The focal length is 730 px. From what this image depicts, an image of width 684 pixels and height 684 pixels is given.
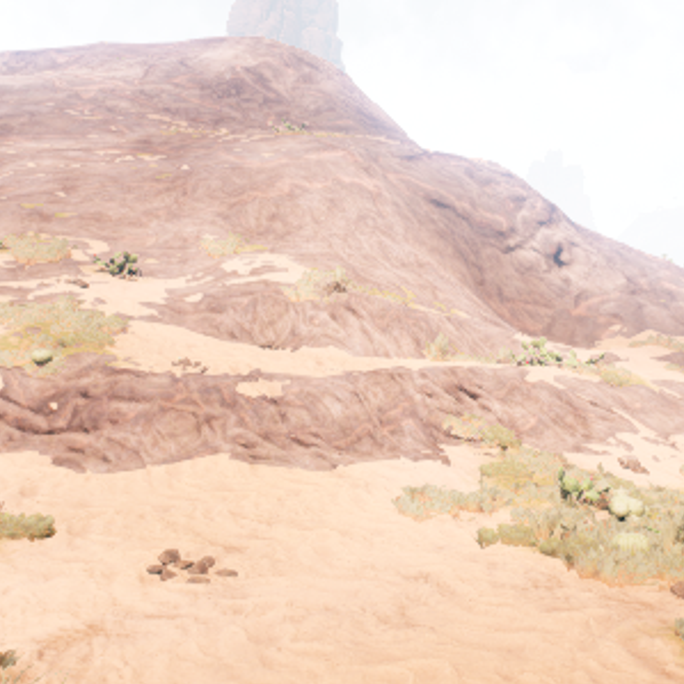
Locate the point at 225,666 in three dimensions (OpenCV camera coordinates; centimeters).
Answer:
(-51, 148, 378)

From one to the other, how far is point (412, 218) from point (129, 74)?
62.6 feet

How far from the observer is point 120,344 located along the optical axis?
11064 millimetres

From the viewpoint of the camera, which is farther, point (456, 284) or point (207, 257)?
point (456, 284)

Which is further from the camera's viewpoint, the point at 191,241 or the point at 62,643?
the point at 191,241

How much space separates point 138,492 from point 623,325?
17.7 metres

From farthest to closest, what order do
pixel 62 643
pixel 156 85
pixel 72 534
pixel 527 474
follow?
pixel 156 85 → pixel 527 474 → pixel 72 534 → pixel 62 643

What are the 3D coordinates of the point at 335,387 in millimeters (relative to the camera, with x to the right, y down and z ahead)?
(-37, 572, 10545)

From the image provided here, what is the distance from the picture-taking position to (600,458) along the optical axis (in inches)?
412

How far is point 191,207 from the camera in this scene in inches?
724

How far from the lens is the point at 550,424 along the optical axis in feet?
36.8

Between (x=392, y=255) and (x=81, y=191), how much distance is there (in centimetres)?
784

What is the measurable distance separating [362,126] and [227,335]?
25.7 metres

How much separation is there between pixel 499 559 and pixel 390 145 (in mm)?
20817

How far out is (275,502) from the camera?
770 cm

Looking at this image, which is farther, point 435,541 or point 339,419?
point 339,419

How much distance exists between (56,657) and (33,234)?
1382cm

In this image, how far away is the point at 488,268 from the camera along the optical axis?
22.3 metres

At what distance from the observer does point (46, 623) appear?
4.43m

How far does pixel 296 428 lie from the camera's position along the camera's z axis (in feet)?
31.6

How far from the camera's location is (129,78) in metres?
33.0

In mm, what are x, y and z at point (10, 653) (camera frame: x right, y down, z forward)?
(-1553, 1448, 4017)

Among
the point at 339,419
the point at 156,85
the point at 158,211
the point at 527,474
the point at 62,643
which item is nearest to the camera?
the point at 62,643
